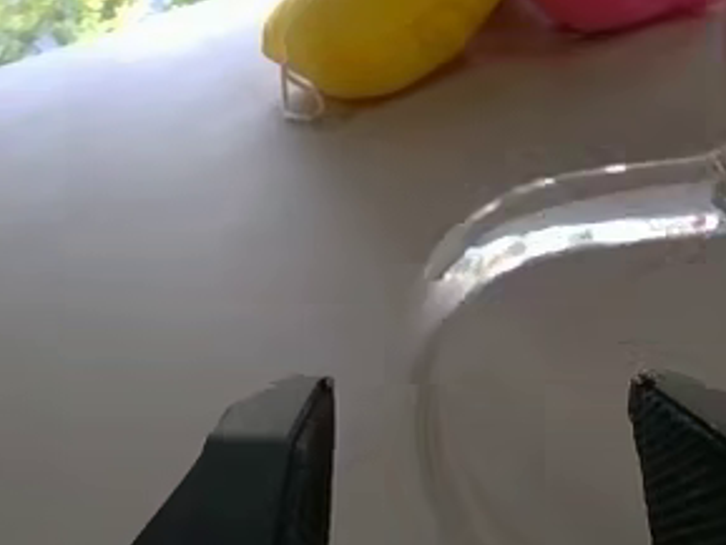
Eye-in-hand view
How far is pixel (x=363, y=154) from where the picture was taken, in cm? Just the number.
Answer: 33.5
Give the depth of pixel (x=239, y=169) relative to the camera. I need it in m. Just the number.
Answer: 0.343
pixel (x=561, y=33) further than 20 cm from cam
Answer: Yes.
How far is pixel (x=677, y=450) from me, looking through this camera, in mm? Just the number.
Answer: 86
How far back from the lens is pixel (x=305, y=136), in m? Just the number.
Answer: 0.358
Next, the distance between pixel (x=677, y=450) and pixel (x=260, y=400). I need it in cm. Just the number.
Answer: 3.8
